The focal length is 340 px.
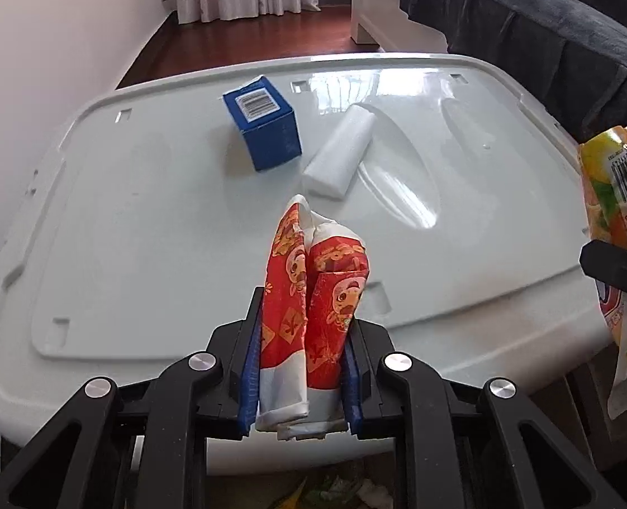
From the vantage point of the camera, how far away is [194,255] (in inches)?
9.38

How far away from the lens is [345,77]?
1.284 ft

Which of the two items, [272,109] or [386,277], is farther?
[272,109]

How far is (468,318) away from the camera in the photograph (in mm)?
208

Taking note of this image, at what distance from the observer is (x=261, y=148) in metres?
0.276

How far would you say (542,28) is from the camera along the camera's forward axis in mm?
318

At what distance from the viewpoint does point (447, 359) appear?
19.2 cm

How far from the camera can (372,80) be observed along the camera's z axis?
38.9 cm

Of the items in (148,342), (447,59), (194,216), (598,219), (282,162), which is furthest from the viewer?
(447,59)

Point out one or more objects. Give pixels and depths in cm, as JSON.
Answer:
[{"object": "white plastic lid", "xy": [132, 200], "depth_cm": 27.1}, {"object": "white foam roll", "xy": [338, 152], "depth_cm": 27.7}, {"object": "dark blanket", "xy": [550, 10], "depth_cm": 30.4}, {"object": "blue carton", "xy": [263, 121], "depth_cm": 25.8}]

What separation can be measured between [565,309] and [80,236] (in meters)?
0.392

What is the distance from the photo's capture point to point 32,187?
10.74 inches

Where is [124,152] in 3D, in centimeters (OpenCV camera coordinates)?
(-19.9, -10.4, 31.1)

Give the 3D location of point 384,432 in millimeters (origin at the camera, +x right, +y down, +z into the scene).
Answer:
(16, 41, 71)

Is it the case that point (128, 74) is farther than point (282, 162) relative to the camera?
Yes

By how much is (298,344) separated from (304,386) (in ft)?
0.038

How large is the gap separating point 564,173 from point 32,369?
513mm

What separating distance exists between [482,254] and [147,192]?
0.925ft
